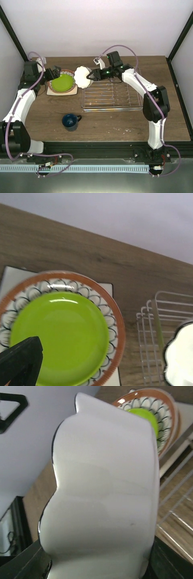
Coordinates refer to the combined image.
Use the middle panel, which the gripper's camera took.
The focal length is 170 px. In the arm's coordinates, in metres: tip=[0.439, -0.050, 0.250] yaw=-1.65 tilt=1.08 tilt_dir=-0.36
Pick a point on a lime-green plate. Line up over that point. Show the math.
Lime-green plate: at (58, 330)
Going straight down, the gripper lands at: (57, 375)
Gap right in the picture ≈ -0.009 m
Gap up in the picture ≈ 0.065 m
Picture right, in the arm's axes = (cos(yaw), sin(yaw)) = (cos(-1.65), sin(-1.65)) = (-0.079, -0.997)
Picture up, in the arm's axes = (-sin(yaw), cos(yaw)) = (0.997, -0.079)
Move = gap right × picture right + gap up × picture up = -0.009 × (-0.079, -0.997) + 0.065 × (0.997, -0.079) = (0.066, 0.004) m
Target = tip + move = (0.439, -0.050) + (0.066, 0.004) = (0.505, -0.046) m
Length of the move = √(0.066² + 0.004²) = 0.066 m
Lined up before moving (within 0.02 m)? 0.066 ≥ 0.02, so no
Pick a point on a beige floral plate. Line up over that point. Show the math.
Beige floral plate: at (117, 322)
Going straight down, the gripper lands at: (57, 375)
Gap right in the picture ≈ 0.091 m
Gap up in the picture ≈ 0.091 m
Picture right, in the arm's axes = (cos(yaw), sin(yaw)) = (cos(-1.65), sin(-1.65)) = (-0.079, -0.997)
Picture up, in the arm's axes = (-sin(yaw), cos(yaw)) = (0.997, -0.079)
Move = gap right × picture right + gap up × picture up = 0.091 × (-0.079, -0.997) + 0.091 × (0.997, -0.079) = (0.084, -0.098) m
Target = tip + move = (0.439, -0.050) + (0.084, -0.098) = (0.523, -0.148) m
Length of the move = √(0.084² + (-0.098)²) = 0.129 m
Lined up before moving (within 0.02 m)? 0.129 ≥ 0.02, so no
